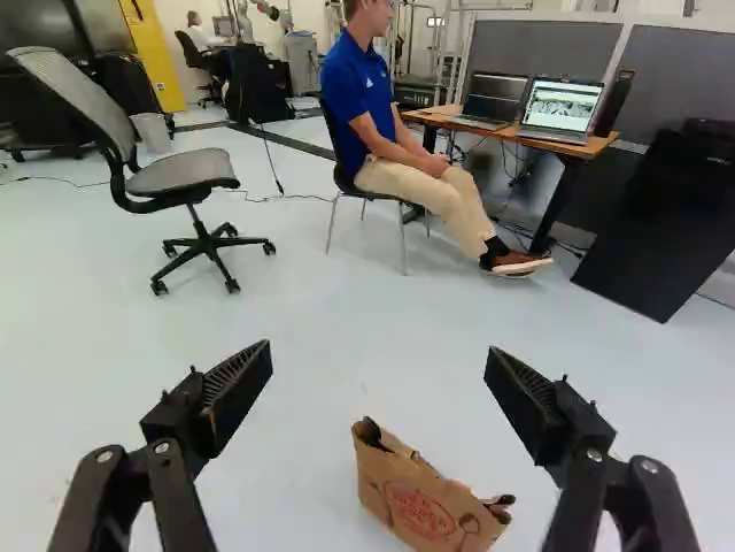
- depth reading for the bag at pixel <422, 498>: 0.608 metres.
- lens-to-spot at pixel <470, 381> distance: 1.122 metres.
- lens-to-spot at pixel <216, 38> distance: 5.182 metres.
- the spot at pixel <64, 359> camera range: 1.170 metres.
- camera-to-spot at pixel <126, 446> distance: 0.917 metres.
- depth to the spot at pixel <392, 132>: 1.377 metres.
